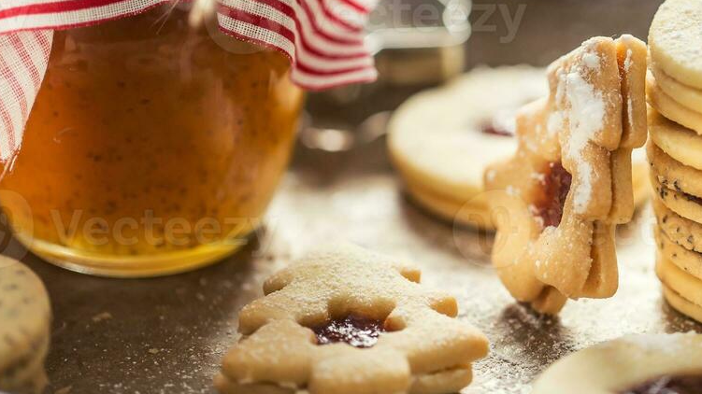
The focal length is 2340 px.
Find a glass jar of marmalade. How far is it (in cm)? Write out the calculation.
Position in the image: (147, 146)
Edge pixels: (4, 209), (293, 83)
Apparent span = √((293 - 4)² + (209 - 83)²) = 315 px
Actual span ≈ 5.9 cm
Distance = focal length · actual span / apparent span = 2340 · 5.9 / 315 = 43.8 cm
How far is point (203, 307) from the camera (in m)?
0.445
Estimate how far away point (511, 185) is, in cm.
43.9
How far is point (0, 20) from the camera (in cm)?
40.9
